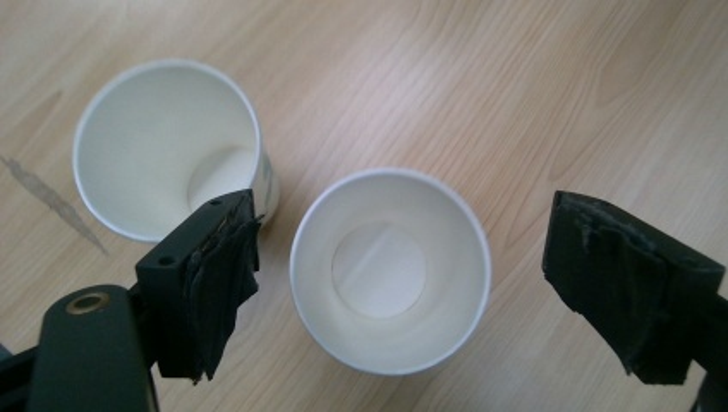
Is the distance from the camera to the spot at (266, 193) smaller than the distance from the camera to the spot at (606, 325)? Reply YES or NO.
NO
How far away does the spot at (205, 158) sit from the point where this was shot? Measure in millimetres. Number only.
223
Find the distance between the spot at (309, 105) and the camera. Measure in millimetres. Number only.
230
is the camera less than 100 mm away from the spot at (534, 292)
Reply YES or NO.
NO
